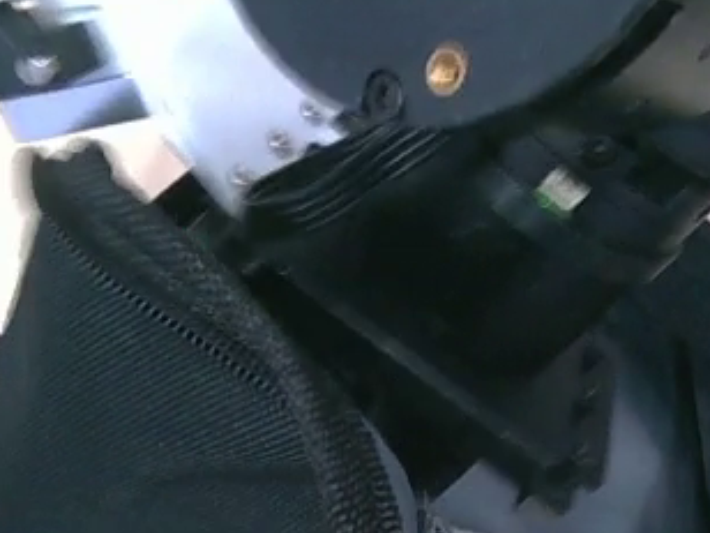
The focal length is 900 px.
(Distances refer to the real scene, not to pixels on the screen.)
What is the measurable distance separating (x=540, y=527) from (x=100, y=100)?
0.664ft

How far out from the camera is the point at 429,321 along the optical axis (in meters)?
0.174

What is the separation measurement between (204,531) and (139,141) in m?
0.243

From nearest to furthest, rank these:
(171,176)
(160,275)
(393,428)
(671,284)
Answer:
(160,275)
(393,428)
(671,284)
(171,176)

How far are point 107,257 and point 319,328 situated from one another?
0.040 metres

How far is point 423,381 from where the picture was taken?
0.169m

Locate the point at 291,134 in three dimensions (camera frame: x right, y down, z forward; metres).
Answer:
(-0.011, -0.023, 0.167)

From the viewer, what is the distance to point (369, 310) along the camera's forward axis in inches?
6.72

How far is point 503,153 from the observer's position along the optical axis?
155 mm

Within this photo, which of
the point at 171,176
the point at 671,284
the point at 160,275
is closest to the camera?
the point at 160,275

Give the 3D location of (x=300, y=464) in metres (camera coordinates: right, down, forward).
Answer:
(-0.009, 0.033, 0.150)

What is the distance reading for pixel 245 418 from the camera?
15.5 cm

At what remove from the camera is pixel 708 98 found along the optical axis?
0.119m

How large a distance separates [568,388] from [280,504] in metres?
0.070

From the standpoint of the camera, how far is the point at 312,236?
172 millimetres

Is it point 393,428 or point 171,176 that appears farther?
point 171,176

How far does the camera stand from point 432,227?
0.546 ft

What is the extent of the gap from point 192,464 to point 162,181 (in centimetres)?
22.9

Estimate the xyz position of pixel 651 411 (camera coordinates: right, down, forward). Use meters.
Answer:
(0.105, 0.051, 0.306)

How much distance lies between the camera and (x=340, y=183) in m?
0.168

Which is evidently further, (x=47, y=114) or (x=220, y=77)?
(x=47, y=114)

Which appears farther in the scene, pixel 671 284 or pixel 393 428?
pixel 671 284
